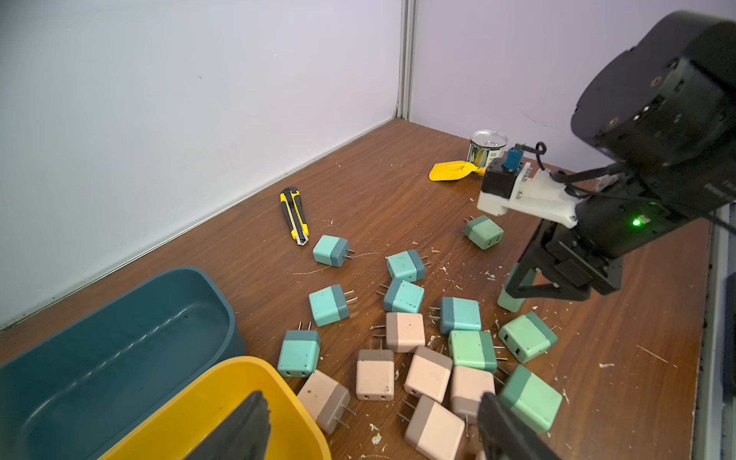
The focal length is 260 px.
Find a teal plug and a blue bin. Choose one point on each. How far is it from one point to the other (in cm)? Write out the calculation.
Teal plug: at (300, 347), depth ≈ 29.8 cm
Blue bin: at (85, 385), depth ≈ 30.5 cm
Gap across the image ≈ 26.2 cm
Depth gap = 30.5 − 29.8 = 0.7 cm
Total distance = √(gap across the image² + depth gap²) = √(26.2² + 0.7²) = 26.2 cm
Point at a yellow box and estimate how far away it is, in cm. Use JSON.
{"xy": [172, 432], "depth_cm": 23.8}
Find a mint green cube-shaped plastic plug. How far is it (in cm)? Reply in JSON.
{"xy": [530, 398], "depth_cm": 25.4}
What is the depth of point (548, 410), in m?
0.249
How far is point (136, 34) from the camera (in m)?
0.357
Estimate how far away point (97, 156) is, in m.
0.382
